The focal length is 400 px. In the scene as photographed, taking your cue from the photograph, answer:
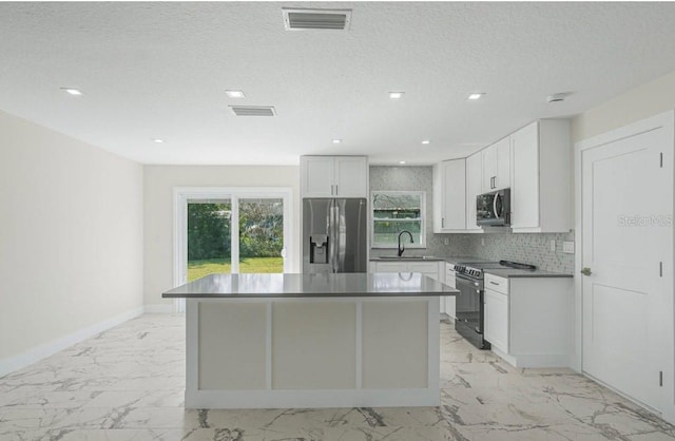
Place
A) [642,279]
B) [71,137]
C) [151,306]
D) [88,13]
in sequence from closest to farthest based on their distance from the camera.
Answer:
[88,13] → [642,279] → [71,137] → [151,306]

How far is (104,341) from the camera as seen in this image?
4.84 meters

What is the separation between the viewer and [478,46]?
230 centimetres

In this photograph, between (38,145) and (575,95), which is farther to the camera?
(38,145)

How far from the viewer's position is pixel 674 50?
92.6 inches

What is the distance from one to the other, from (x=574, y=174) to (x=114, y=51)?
12.7 feet

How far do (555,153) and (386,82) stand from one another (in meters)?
2.03

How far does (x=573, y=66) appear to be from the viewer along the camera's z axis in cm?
258

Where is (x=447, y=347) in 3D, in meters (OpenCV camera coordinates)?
(1.25, 1.45, 4.55)

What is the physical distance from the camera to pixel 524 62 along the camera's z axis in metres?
2.51

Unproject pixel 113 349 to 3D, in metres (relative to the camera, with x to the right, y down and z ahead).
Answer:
(-2.52, 1.45, 4.50)

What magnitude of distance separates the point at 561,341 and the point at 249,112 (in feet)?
11.9

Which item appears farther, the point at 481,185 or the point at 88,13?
the point at 481,185

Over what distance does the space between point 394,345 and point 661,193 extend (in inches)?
86.3

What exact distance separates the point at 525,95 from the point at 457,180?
2840 mm

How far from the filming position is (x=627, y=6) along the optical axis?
189 centimetres

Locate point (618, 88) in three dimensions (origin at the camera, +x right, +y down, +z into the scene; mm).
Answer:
(2101, -989, 2994)

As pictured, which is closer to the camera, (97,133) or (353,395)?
(353,395)

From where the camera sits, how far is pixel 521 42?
7.36ft

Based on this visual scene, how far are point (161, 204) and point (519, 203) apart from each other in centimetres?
529

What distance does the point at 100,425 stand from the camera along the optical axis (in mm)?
2744

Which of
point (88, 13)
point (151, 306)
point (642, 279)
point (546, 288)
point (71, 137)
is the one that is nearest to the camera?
point (88, 13)

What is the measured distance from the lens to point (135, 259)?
6234 millimetres
